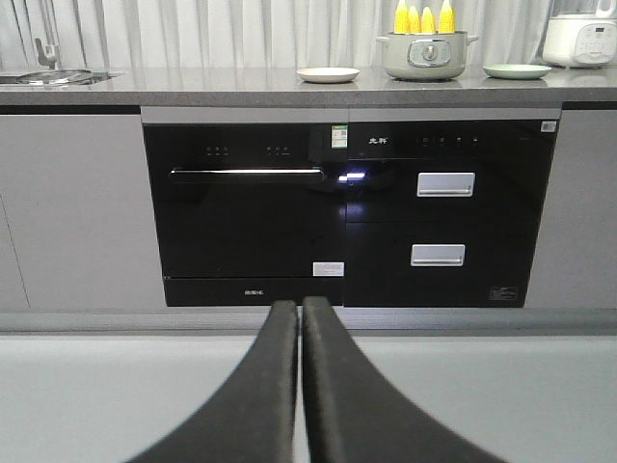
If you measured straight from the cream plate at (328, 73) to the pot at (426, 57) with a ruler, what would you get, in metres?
Taking depth into account, the cream plate at (328, 73) and the pot at (426, 57) are 0.32 m apart.
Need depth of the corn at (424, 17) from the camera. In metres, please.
The corn at (424, 17) sits 1.52 m from the camera.
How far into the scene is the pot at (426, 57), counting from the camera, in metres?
Seen from the camera, the pot at (426, 57) lies at a depth of 1.35 m.
